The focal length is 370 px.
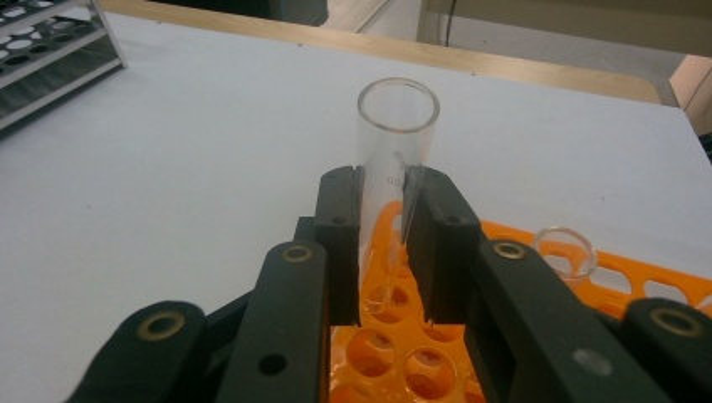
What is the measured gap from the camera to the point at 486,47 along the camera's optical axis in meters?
1.96

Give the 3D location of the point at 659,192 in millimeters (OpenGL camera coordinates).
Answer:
(226, 7, -269)

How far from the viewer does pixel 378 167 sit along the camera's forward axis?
0.264ft

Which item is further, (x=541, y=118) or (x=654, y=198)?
(x=541, y=118)

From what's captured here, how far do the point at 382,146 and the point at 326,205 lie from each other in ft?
0.06

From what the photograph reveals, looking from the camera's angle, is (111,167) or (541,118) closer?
(111,167)

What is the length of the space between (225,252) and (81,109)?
0.754 ft

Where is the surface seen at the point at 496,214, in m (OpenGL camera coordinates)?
(0.097, -0.009, -0.252)

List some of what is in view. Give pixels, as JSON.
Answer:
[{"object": "clear glass tube", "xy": [395, 158]}]

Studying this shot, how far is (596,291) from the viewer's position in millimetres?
159

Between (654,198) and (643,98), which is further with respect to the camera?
(643,98)

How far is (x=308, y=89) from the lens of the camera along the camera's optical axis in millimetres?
362

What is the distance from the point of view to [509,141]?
1.013 ft

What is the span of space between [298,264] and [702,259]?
0.917 feet

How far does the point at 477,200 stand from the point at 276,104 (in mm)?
202

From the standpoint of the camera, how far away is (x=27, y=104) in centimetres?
30.8

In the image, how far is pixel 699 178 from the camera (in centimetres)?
28.0

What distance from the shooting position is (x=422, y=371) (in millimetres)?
136
